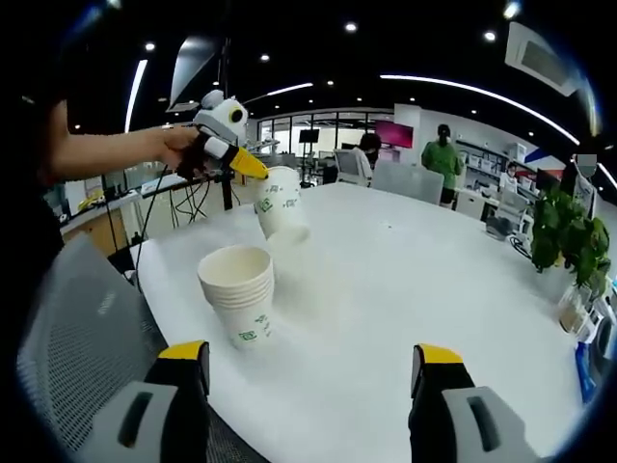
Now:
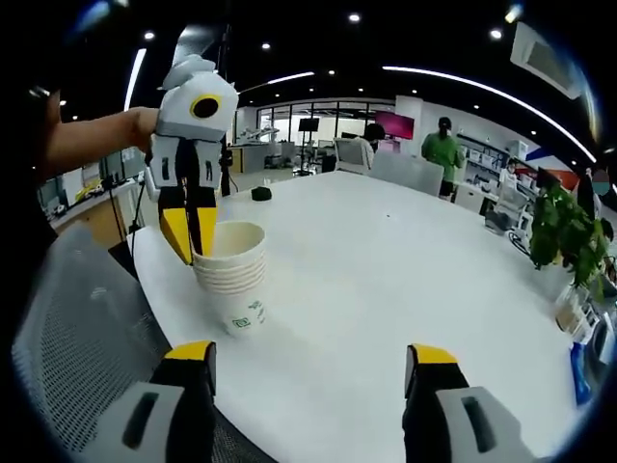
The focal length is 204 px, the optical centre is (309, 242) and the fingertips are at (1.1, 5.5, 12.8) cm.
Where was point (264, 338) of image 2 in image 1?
[270, 349]
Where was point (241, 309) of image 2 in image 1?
[247, 323]
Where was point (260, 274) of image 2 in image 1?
[266, 289]
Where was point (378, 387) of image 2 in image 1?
[381, 391]
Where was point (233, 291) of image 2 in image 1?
[240, 306]
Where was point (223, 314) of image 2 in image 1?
[229, 328]
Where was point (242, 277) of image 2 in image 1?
[248, 292]
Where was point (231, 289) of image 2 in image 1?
[238, 304]
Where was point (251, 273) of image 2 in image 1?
[256, 288]
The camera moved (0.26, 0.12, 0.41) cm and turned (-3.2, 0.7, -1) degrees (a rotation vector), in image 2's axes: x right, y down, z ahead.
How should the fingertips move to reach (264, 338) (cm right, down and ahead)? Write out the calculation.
In image 1: (270, 349)
Lens distortion: too large to triangulate
Depth ≈ 21.3 cm
Right of the camera ≈ -5.2 cm
Down from the camera ≈ 11.0 cm
From the fingertips = (right, down, depth) - fingertips = (-5.2, 11.0, 21.3) - (1.1, 5.5, 12.8) = (-6.3, 5.5, 8.5) cm
Would closing now pinch that exact spot? no
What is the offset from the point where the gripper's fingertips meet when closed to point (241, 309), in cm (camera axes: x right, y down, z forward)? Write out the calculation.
In image 1: (247, 323)
Lens distortion: small
Corrected for the turn = (247, 323) rotated by (3.2, -0.7, 1) degrees = (244, 309)
Disparity in x = 244 - 241 = 3 px, too small to triangulate
Depth ≈ 18.6 cm
Right of the camera ≈ -6.7 cm
Down from the camera ≈ 6.6 cm
From the fingertips = (right, down, depth) - fingertips = (-6.7, 6.6, 18.6) - (1.1, 5.5, 12.8) = (-7.8, 1.1, 5.8) cm
Would closing now pinch that exact spot? no
